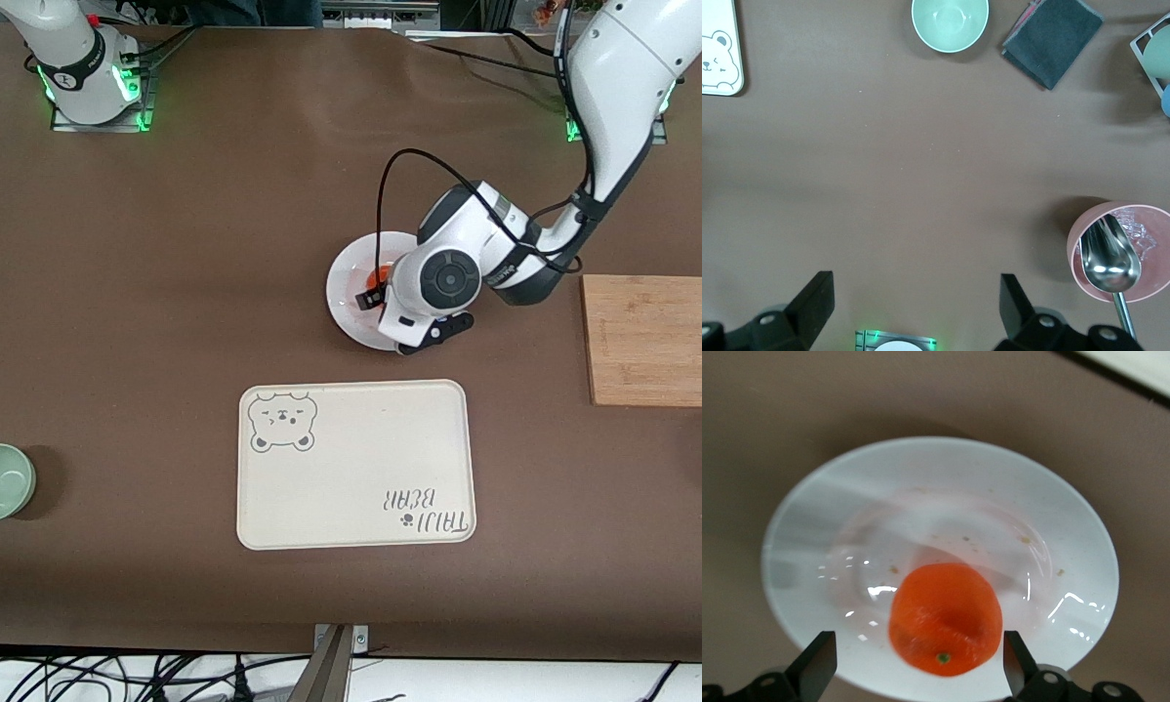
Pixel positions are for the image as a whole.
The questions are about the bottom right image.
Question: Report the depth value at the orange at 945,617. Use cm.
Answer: 16.7

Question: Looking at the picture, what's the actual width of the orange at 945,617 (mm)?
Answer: 74

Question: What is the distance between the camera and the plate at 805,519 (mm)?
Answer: 177

